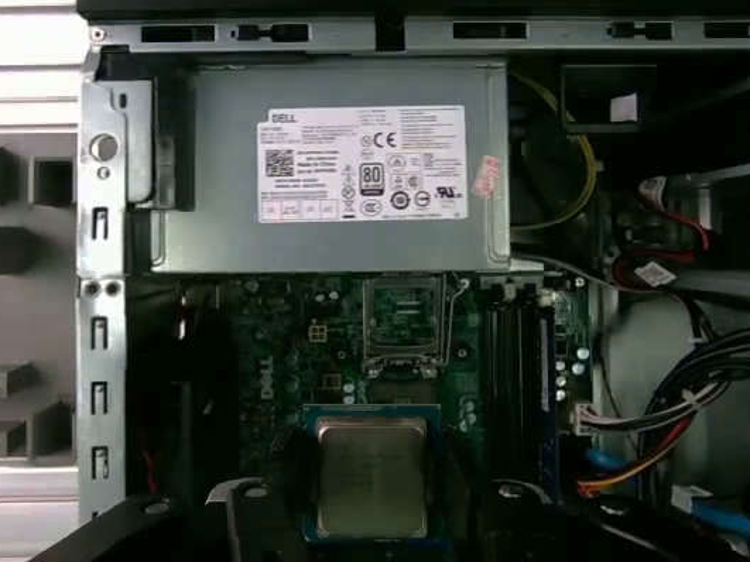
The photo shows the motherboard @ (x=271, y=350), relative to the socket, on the left.
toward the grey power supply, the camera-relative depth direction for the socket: closer
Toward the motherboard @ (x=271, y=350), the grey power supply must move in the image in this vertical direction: down.
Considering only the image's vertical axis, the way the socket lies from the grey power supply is down.
